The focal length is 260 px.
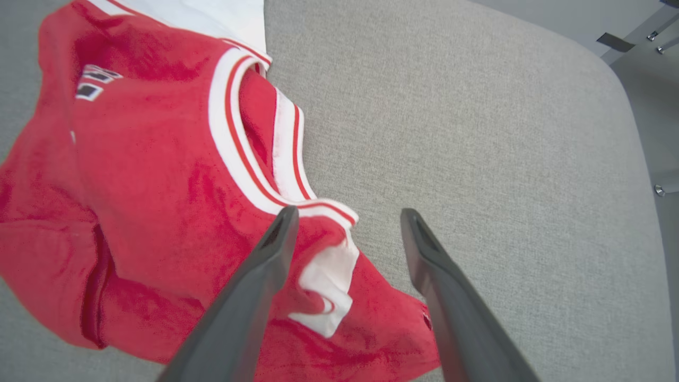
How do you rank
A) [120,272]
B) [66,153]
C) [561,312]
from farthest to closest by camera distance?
1. [561,312]
2. [66,153]
3. [120,272]

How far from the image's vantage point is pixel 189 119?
0.144 meters

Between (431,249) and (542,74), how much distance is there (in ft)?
1.019

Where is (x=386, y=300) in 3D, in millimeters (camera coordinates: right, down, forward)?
(29, 67, 159)

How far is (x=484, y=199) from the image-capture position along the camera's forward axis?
0.210m

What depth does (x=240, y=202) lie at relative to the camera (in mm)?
136

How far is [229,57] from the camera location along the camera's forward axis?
0.169 metres

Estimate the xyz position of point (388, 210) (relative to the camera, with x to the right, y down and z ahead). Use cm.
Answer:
(3.7, 1.5, 19.5)

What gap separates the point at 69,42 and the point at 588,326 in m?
0.435

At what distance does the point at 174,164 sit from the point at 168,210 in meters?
0.024

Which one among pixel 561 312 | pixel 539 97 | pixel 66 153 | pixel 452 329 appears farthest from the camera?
pixel 539 97

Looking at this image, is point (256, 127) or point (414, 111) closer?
point (256, 127)

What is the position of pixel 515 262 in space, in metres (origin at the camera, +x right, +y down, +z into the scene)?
(0.136, 0.056, 0.198)

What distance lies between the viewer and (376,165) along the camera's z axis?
0.669 ft

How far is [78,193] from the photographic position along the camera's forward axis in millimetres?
147

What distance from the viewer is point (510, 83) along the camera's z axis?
260mm

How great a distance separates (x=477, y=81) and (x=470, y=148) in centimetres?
7.9

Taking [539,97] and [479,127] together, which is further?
[539,97]

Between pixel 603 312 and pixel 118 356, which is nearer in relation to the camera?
pixel 118 356

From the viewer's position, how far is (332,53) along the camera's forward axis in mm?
234

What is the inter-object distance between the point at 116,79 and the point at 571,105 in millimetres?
404

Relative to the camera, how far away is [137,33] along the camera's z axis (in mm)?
178

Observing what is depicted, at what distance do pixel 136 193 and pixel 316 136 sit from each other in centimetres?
12.2
